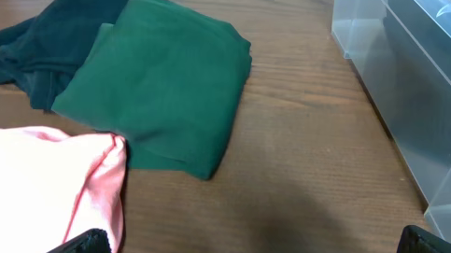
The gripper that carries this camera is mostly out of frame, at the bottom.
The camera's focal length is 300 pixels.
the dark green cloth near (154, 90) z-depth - 0.238m
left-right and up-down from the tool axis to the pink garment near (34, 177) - Left by 0.142m and down by 0.041m
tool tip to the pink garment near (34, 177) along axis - 0.097m
